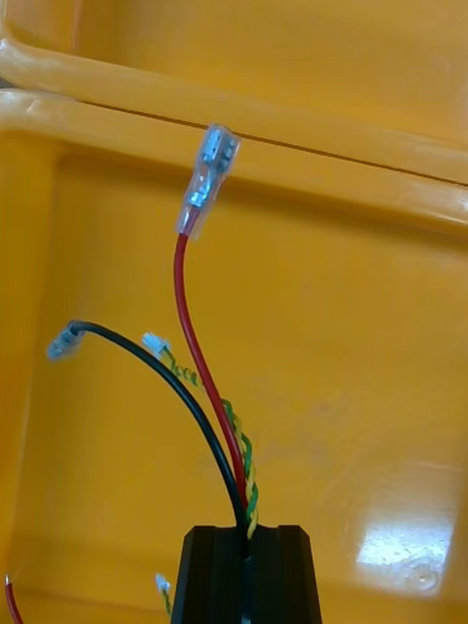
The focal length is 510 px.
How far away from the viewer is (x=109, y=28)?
24.1 cm

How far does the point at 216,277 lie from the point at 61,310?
0.282 ft

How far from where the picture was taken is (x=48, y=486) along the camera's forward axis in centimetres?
30.2

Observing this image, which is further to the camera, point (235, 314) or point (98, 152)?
point (235, 314)

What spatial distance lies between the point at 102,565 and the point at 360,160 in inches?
10.93

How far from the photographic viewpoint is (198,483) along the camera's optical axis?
0.302 m

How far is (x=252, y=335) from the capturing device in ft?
0.918

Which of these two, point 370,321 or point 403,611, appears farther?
point 403,611

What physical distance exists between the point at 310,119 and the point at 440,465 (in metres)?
0.219

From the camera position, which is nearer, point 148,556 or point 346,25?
point 346,25

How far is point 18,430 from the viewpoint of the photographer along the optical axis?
0.289 meters

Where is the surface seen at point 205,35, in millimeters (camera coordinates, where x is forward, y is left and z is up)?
(242, 14, 135)

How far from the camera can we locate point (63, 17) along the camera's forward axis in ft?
0.738

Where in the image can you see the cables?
[239, 461]

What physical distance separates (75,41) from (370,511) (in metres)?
0.304

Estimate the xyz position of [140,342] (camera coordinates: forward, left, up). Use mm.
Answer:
(280, 51, -17)

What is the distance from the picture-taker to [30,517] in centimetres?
30.7

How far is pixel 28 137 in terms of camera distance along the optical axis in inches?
7.73
